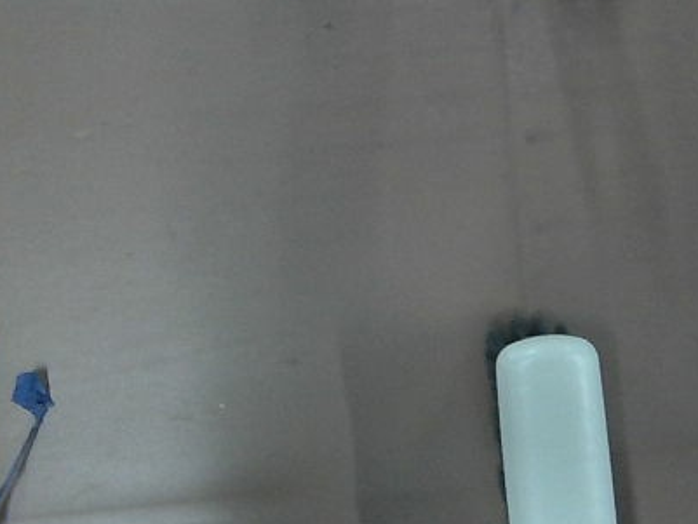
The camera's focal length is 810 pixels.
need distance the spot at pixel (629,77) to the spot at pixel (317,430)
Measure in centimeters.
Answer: Roughly 20.7 centimeters.
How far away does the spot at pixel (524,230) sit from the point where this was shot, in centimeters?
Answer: Around 34.9 centimeters.
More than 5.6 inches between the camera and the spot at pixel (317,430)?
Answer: yes
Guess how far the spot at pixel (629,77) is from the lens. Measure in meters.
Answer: 0.351 meters, roughly.
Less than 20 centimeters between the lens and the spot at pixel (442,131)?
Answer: no
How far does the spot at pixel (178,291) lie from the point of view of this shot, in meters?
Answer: Depth: 0.355 meters.
